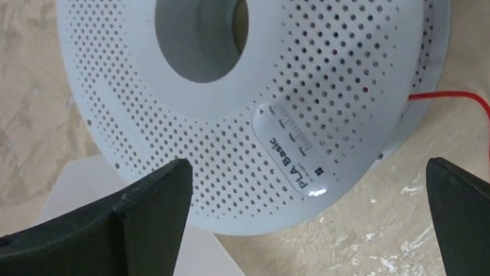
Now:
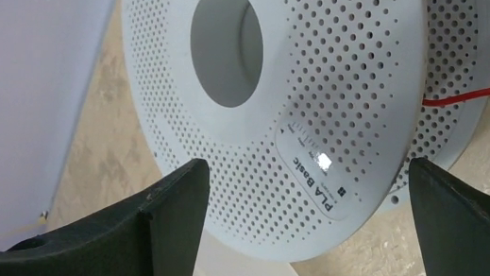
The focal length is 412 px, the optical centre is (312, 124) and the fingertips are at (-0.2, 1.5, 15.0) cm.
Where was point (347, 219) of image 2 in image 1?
[321, 197]
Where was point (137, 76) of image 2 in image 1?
[73, 35]
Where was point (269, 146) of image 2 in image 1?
[243, 124]
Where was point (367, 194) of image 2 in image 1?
[345, 175]
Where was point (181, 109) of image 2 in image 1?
[134, 77]
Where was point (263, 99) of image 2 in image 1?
[243, 79]
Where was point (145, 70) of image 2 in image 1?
[87, 30]
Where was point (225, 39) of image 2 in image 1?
[188, 9]
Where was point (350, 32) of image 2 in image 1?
[349, 30]
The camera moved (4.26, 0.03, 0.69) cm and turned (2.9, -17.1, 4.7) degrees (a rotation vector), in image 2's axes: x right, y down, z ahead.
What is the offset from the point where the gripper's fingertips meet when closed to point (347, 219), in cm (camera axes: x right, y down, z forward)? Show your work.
Match in image 1: (321, 197)
Lens distortion: small
Without the rotation = (321, 197) rotated by (-2.9, 17.1, -4.7) degrees = (457, 217)
Disparity in x = 457 − 347 = 110 px
Pixels from centre = 457 − 312 = 145 px
Depth = (focal length × move right − pixels from centre × move ahead) / disparity = (412 × 4.26 − 145 × 0.69) / 110 = (1755.12 − 100.05) / 110 = 1655.07 / 110 = 15.0 cm
Right of the camera = (x − centre x) × depth / focal length = (347 − 312) × 15.0 / 412 = 1.3 cm
Down from the camera = (y − centre y) × depth / focal length = (219 − 124) × 15.0 / 412 = 3.5 cm
From the fingertips = (right, down, depth) − fingertips = (1.3, 3.5, 15.0) − (-0.2, 1.5, 15.0) = (1.5, 2.0, 0.0) cm
Between the fingers? maybe
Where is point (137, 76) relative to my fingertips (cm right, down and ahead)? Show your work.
Match in image 1: (73, 35)
Lens distortion: small
Without the rotation = (73, 35) rotated by (-2.9, 17.1, -4.7) degrees = (213, 78)
Disparity in x = 213 − 137 = 76 px
Pixels from centre = 213 − 312 = -99 px
Depth = (focal length × move right − pixels from centre × move ahead) / disparity = (412 × 4.26 − (-99) × 0.69) / 76 = (1755.12 − (-68.31)) / 76 = 1823.43 / 76 = 24.0 cm
Right of the camera = (x − centre x) × depth / focal length = (137 − 312) × 24.0 / 412 = -10.2 cm
Down from the camera = (y − centre y) × depth / focal length = (76 − 124) × 24.0 / 412 = -2.8 cm
From the fingertips = (right, down, depth) − fingertips = (-10.2, -2.8, 24.0) − (-0.2, 1.5, 15.0) = (-10.0, -4.3, 9.0) cm
Between the fingers? no
